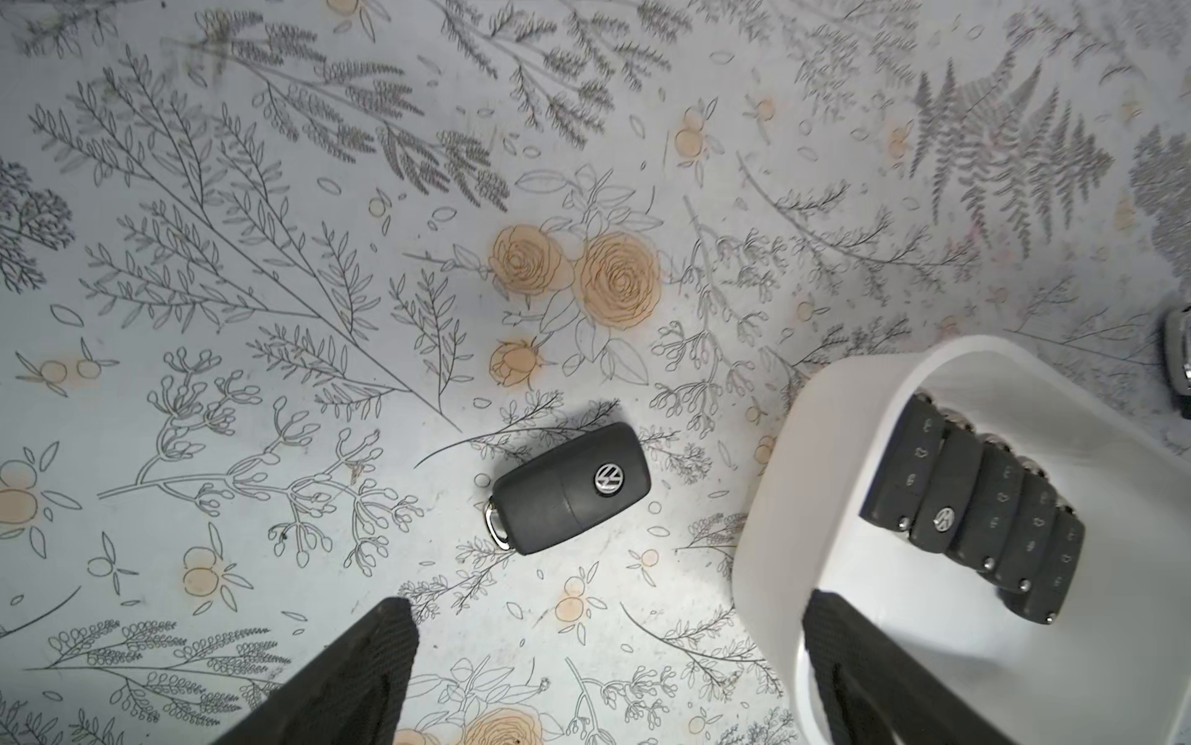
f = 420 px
Judging by the image, how wide do you think the car key at pixel <585, 479> is? Tell me briefly. -> Something like 3.4cm.
What's the biggest dimension of the car key at pixel <585, 479>? Tell me briefly. -> Looks like 7.3cm.
In this picture, how far from the camera is the fob at pixel <957, 467>? Tell me briefly. -> Maybe 21.7cm.
